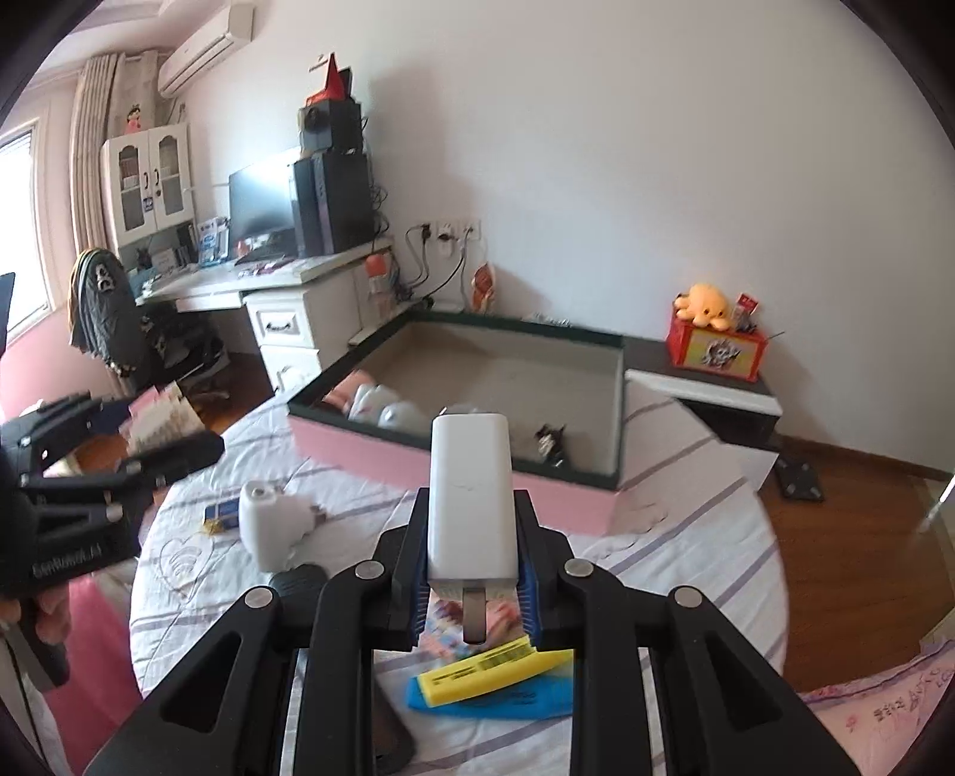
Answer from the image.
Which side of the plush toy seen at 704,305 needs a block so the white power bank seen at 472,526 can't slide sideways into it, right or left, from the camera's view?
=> left
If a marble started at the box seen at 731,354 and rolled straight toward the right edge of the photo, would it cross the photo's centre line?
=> no
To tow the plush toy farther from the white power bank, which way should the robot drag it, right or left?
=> right
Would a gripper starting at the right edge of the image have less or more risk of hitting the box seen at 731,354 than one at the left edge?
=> more
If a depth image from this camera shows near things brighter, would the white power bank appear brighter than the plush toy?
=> yes
